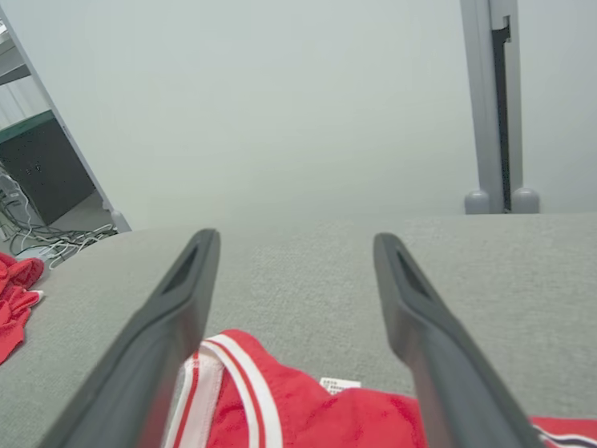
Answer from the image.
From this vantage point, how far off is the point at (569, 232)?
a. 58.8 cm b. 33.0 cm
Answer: b.
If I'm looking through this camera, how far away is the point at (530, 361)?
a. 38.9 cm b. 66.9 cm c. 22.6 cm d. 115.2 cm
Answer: c.
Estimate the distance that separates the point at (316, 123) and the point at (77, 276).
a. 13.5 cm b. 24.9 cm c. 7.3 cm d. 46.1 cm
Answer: d.
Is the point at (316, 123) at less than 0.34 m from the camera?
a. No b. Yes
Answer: a.
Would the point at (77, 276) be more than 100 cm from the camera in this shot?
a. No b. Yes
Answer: a.
